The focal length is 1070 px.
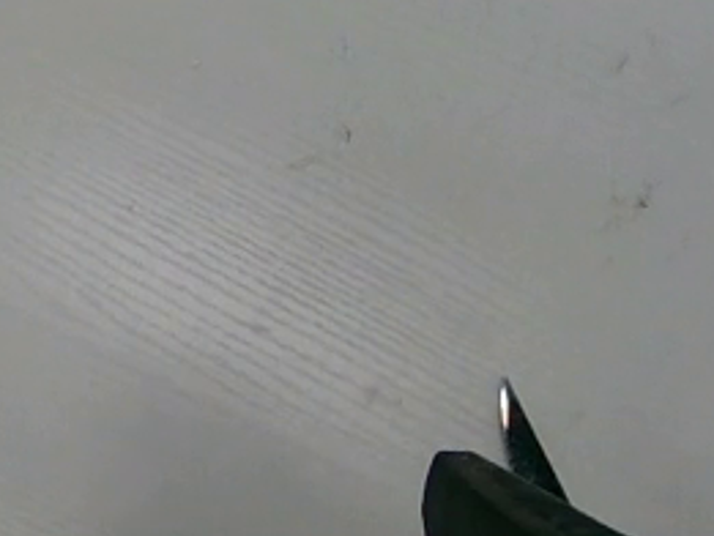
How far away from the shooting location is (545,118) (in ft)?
1.181

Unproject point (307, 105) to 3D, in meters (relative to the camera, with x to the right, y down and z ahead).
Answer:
(-0.017, -0.052, 0.349)

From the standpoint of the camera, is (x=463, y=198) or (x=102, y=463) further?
(x=463, y=198)

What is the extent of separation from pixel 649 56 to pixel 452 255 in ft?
0.292

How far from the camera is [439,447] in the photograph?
0.345 metres

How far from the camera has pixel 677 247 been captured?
362 millimetres

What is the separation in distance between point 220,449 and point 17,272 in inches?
3.39

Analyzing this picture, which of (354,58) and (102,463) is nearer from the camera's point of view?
(102,463)

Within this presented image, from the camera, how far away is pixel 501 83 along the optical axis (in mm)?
359

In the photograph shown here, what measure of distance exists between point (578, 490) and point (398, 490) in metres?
0.056

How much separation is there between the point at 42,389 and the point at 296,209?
0.326 feet

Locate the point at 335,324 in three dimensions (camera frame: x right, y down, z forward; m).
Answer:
(-0.008, 0.018, 0.344)

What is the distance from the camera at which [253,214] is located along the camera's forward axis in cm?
34.4

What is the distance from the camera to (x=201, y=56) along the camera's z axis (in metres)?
0.346

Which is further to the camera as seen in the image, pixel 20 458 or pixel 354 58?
pixel 354 58

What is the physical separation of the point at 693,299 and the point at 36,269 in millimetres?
207

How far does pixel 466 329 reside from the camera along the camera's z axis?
13.77 inches

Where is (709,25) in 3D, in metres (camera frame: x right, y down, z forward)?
(0.109, -0.076, 0.370)

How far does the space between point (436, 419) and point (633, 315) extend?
7.0cm

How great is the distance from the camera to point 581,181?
1.180ft

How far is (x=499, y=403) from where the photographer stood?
1.145 ft
